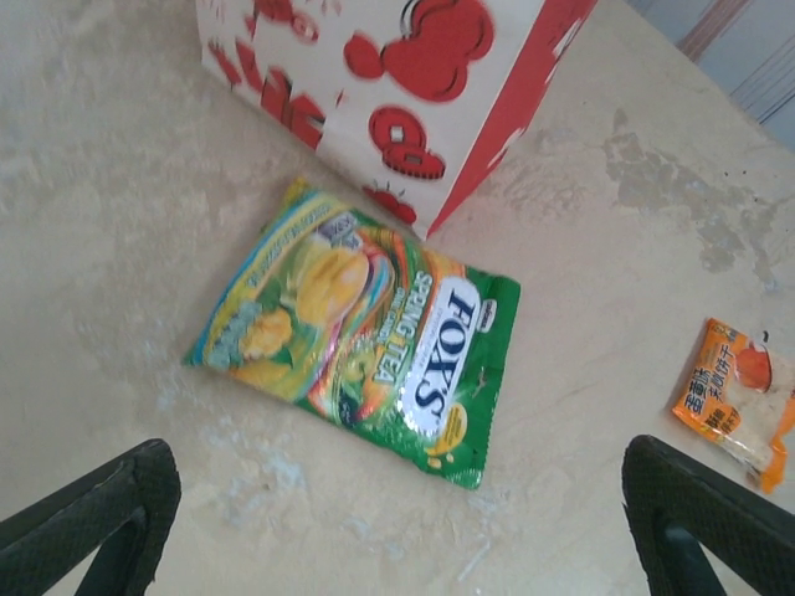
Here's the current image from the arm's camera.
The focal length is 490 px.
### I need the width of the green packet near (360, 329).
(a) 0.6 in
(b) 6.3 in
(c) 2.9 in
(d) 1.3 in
(b) 6.3 in

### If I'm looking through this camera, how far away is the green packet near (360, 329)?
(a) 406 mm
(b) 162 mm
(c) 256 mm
(c) 256 mm

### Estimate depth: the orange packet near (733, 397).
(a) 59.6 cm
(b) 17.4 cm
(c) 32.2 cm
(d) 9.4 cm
(c) 32.2 cm

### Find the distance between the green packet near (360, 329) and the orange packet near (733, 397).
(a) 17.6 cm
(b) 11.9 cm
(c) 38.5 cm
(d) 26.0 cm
(d) 26.0 cm

